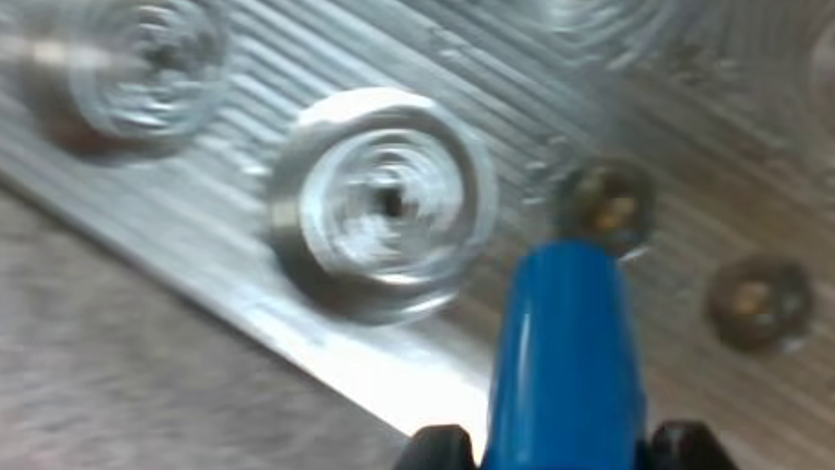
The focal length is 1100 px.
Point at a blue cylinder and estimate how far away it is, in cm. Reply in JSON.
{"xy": [567, 427], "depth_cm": 11.0}
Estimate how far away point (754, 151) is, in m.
0.183
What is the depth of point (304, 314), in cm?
18.8
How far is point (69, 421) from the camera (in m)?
0.246
